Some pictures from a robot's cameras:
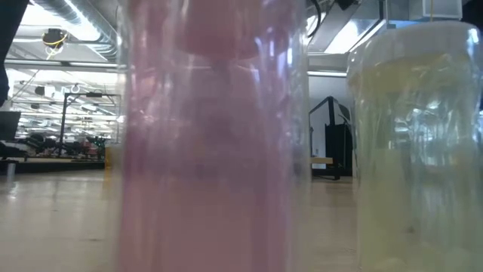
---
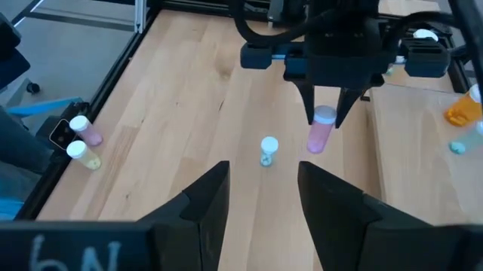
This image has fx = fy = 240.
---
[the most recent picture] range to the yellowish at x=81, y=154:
36.6 centimeters.
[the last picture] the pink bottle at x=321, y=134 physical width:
2.4 centimeters.
